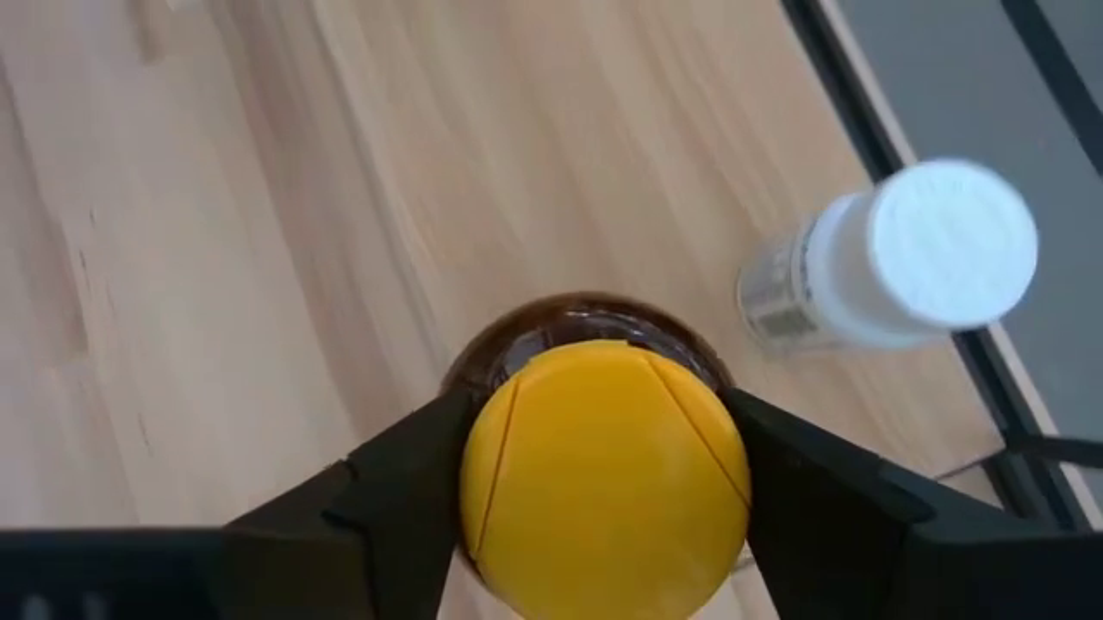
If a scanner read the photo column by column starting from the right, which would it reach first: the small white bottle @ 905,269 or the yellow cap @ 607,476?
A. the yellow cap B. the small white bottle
B. the small white bottle
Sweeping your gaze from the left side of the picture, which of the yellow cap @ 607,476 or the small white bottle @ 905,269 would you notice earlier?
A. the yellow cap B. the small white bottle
A. the yellow cap
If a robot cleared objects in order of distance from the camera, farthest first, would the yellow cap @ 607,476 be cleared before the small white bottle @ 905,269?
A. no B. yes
A. no
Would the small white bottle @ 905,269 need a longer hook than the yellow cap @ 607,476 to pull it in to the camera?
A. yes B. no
A. yes
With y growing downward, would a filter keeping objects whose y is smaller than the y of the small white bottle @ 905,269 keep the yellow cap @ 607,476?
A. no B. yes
A. no
